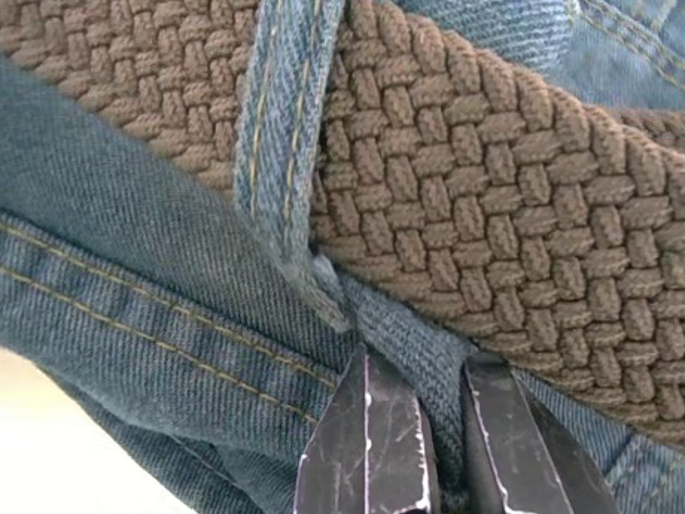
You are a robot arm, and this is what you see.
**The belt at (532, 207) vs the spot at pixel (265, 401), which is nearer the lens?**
The belt at (532, 207).

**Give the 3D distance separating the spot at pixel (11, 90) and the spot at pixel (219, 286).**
Around 0.054 metres.

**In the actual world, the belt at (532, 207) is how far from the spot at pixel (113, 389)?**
Around 0.081 metres.

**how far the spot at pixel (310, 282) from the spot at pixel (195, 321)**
Around 0.035 metres.

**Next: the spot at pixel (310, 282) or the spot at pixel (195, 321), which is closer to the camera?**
The spot at pixel (310, 282).

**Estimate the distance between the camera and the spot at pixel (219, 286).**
Around 0.109 metres.

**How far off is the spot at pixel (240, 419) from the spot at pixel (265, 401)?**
Around 0.006 metres.

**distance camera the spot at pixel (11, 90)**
Around 0.114 metres.

